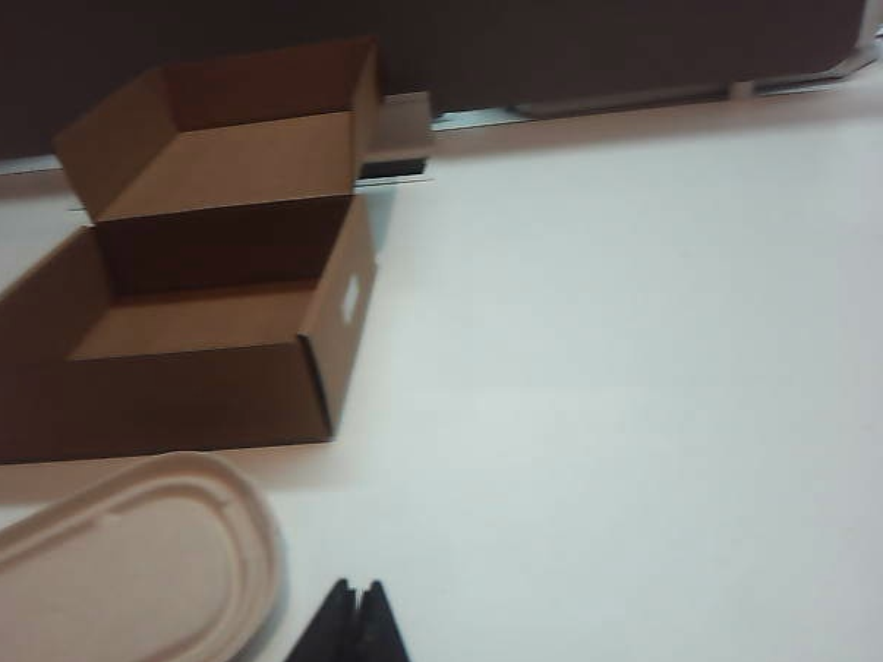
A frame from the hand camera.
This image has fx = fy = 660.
Would cropping away the right half of this picture keep the part of the box seen at (195,321) in view? -> yes
To hold on to the lid seen at (116,596) with a single half-width crop, which side should I cut away, right or left? -> right
Which way should a virtual pan shift the view, right or left, so that the lid seen at (116,596) drifts toward the centre? -> left
